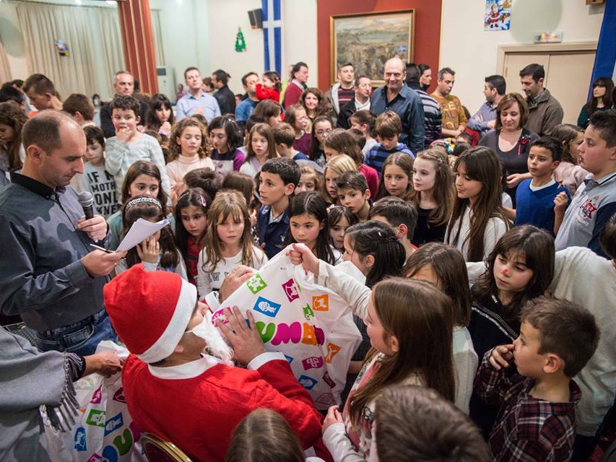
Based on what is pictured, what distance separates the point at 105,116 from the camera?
18.2 ft

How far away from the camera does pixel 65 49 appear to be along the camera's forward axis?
10.1m

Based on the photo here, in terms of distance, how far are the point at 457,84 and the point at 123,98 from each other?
6092 millimetres

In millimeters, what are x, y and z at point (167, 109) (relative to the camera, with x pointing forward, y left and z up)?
(6090, 2037, 1765)

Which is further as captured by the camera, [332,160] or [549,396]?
[332,160]

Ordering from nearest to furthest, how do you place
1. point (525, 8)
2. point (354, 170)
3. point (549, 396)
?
1. point (549, 396)
2. point (354, 170)
3. point (525, 8)

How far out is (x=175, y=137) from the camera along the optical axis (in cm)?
404

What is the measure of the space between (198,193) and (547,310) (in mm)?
2136

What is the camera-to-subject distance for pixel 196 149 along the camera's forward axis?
3.99 meters

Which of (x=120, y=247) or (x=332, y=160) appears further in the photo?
(x=332, y=160)

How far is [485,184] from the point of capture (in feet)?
8.13

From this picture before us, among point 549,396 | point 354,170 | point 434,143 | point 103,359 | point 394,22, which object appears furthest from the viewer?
point 394,22

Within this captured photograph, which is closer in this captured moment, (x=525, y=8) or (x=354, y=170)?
(x=354, y=170)

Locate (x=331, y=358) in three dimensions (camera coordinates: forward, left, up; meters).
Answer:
(1.85, -0.11, -0.57)

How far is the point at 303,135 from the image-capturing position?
5086mm

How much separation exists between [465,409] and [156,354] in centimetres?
112

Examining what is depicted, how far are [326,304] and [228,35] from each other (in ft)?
36.3

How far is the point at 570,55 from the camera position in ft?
21.6

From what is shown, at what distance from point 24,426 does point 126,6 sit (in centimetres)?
997

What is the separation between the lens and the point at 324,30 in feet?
30.5

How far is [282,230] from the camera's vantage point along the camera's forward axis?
3.00 m

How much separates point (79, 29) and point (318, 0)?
595 centimetres

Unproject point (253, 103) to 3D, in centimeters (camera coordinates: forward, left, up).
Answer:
(660, 85, 202)
